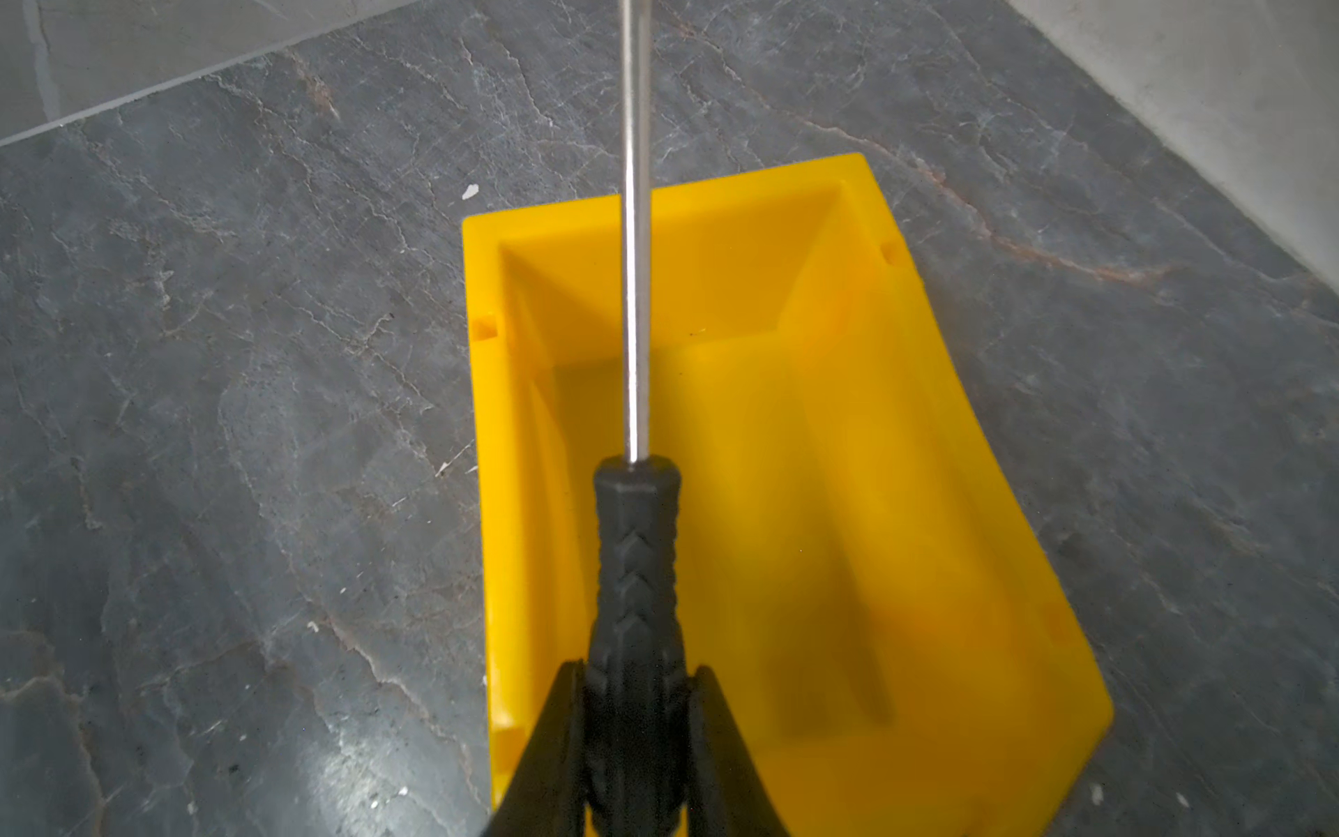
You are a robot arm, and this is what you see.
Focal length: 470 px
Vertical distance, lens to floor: 0.19 metres
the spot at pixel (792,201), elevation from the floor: 0.08 metres
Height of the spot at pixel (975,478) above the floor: 0.08 metres
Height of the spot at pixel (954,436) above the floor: 0.08 metres
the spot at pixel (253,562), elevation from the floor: 0.00 metres
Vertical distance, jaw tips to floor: 0.08 metres
